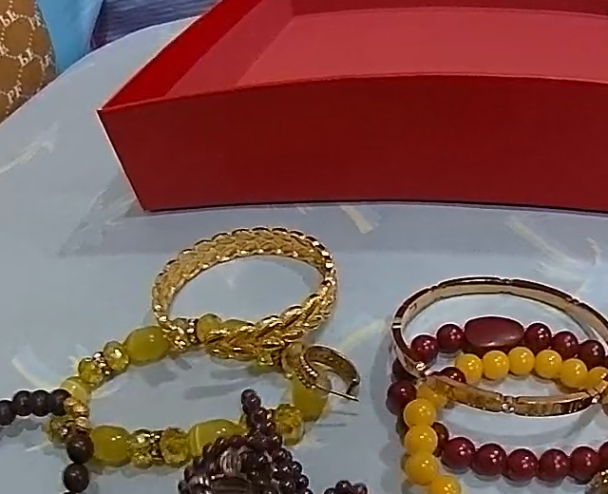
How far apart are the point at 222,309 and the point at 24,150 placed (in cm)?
22.7

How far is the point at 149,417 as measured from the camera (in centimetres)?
15.9

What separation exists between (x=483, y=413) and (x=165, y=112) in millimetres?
144

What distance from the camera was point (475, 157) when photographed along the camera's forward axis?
18.5 centimetres

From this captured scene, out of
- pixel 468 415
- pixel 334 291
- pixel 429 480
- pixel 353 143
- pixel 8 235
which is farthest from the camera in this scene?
pixel 8 235

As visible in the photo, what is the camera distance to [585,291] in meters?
0.16

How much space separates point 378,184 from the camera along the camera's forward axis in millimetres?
203

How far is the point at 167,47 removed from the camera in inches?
9.89

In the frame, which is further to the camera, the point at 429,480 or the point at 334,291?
the point at 334,291

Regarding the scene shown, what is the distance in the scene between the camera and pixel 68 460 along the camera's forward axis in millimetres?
153

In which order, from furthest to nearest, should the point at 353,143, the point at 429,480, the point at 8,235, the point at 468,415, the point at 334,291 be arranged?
the point at 8,235 → the point at 353,143 → the point at 334,291 → the point at 468,415 → the point at 429,480

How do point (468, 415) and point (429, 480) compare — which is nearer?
point (429, 480)

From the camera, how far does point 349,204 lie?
8.36 inches

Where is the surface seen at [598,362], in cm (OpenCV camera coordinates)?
(7.7, 2.7, 13.9)

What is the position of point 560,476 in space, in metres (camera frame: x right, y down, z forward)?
(0.059, 0.050, 0.118)

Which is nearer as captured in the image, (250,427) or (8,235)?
(250,427)

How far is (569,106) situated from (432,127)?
0.142 feet

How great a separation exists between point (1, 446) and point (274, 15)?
0.31 m

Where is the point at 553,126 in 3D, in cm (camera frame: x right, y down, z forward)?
(7.5, -4.1, 17.0)

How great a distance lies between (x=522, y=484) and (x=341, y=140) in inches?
4.78

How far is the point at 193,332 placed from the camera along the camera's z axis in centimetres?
17.4

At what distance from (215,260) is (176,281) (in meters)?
0.02

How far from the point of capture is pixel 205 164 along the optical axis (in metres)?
0.21
